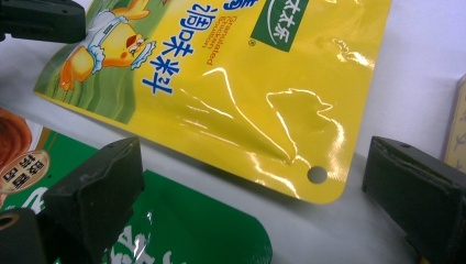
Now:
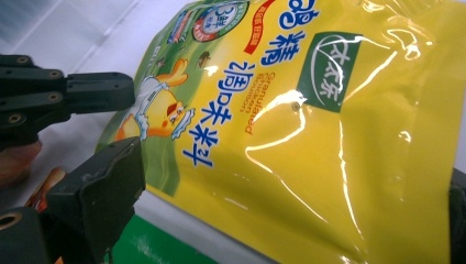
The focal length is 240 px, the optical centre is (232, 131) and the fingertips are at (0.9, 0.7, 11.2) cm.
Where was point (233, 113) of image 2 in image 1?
[195, 48]
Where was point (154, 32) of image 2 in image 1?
out of view
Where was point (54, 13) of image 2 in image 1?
out of view
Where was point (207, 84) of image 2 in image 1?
[169, 20]
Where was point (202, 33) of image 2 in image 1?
out of view
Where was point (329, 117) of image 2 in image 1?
[279, 54]
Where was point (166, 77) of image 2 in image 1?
[123, 11]
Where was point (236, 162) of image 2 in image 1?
[196, 88]
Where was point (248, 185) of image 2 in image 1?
[204, 108]
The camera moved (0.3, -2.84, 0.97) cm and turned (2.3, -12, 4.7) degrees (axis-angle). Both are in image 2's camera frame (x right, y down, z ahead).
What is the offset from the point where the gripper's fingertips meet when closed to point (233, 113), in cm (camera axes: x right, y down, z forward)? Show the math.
In image 1: (195, 48)
Lens distortion: small
With the camera's turn undone = (195, 48) rotated by (-2.3, 12, -4.7) degrees = (240, 61)
Disparity in y = 61 - 113 = -52 px
Pixels from centre = 61 - 131 = -70 px
Depth = (focal length × move down - pixels from centre × move ahead) / disparity = (240 × (-2.84) - (-70) × 0.97) / (-52) = (-681.6 - (-67.9)) / (-52) = -613.7 / (-52) = 11.8 cm
Right of the camera = (x - centre x) × depth / focal length = (233 - 232) × 11.8 / 240 = 0.0 cm
Down from the camera = (y - centre y) × depth / focal length = (113 - 131) × 11.8 / 240 = -0.9 cm
Offset = (right, down, depth) - fingertips = (0.0, -0.9, 11.8) - (0.9, 0.7, 11.2) = (-0.9, -1.6, 0.6) cm
If I closed now, would that point be between the fingertips? maybe
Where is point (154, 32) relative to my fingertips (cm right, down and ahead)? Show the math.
In image 1: out of view, so can't triangulate
Depth by eye ≈ 21.8 cm
Right of the camera ≈ -7.2 cm
Down from the camera ≈ -9.1 cm
Offset = (right, down, depth) - fingertips = (-7.2, -9.1, 21.8) - (0.9, 0.7, 11.2) = (-8.1, -9.8, 10.6) cm
If I closed now, would that point be between the fingertips? no
